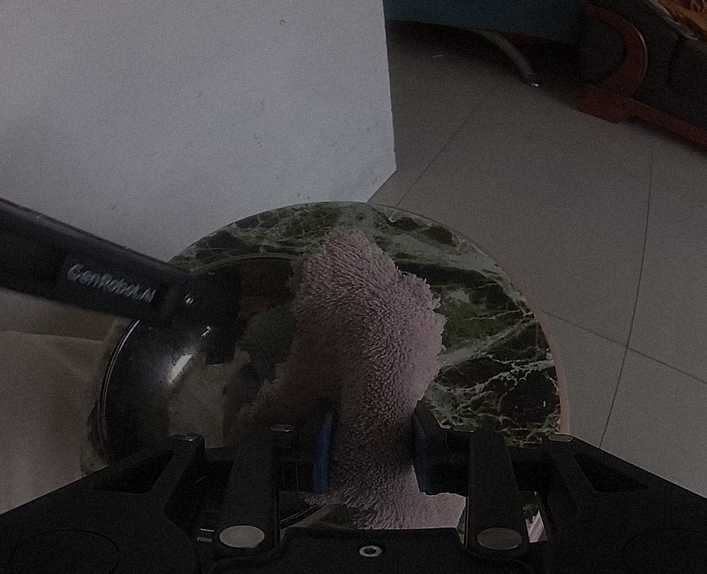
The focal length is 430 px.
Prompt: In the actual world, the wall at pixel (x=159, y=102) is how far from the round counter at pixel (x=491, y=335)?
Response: approximately 0.494 metres

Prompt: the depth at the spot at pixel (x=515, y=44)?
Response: approximately 1.482 metres

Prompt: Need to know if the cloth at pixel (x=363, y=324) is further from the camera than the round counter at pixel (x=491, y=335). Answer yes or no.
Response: no

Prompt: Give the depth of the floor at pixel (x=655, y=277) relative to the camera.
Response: approximately 0.846 metres

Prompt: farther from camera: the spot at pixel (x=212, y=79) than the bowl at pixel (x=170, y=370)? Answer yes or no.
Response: yes

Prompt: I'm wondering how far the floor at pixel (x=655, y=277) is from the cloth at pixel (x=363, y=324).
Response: approximately 0.994 metres

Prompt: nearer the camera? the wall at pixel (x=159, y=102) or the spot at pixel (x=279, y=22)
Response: the wall at pixel (x=159, y=102)

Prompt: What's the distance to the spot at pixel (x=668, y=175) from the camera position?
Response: approximately 1.059 metres

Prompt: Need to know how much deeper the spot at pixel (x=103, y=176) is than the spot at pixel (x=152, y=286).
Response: approximately 0.328 metres

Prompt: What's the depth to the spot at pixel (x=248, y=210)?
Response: approximately 0.725 metres

